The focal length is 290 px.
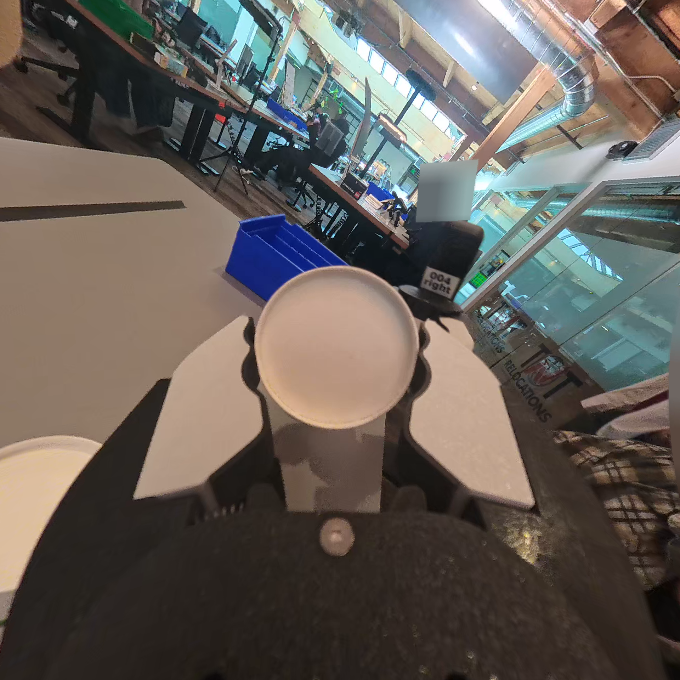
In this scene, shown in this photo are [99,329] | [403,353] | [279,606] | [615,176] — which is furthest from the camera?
[615,176]

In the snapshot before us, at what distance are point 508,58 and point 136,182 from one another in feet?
14.83

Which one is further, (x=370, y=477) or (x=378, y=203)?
(x=378, y=203)

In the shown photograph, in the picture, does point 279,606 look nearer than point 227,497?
Yes

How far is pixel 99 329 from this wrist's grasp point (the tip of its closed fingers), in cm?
31.6

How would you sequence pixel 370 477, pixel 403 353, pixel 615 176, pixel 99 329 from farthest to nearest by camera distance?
pixel 615 176 > pixel 370 477 > pixel 99 329 > pixel 403 353

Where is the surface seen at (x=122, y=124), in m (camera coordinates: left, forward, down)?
(1.827, 2.399, -1.809)

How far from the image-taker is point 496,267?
463.8 centimetres

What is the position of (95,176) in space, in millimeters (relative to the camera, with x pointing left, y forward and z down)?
(435, 507, -291)

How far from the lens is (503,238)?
4622 millimetres

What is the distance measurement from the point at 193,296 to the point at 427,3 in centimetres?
462.9

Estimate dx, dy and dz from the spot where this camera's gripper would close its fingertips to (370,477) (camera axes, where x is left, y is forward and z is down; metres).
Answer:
(-0.043, 0.256, 0.203)

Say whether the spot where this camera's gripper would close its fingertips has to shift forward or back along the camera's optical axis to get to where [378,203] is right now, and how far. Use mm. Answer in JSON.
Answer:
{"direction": "forward", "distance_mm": 2081}

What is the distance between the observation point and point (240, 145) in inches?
172.64

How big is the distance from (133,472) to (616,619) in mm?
90

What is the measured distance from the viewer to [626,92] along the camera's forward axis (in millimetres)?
2905

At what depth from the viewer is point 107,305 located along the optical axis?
13.50 inches

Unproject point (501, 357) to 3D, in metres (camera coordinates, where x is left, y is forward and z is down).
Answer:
(-1.795, 3.168, 0.195)

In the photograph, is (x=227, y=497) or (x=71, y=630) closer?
(x=71, y=630)

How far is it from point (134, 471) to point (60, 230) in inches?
19.17

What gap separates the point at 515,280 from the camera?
3.70 m

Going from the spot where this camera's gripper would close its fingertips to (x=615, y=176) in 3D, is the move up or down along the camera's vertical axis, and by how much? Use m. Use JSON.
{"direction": "up", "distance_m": 1.774}

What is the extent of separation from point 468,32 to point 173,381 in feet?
15.88

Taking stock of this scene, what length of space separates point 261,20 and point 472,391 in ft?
11.13

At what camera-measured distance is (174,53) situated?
2.00 meters

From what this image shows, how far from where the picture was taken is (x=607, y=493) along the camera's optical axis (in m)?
0.34

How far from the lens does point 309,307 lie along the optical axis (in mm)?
105
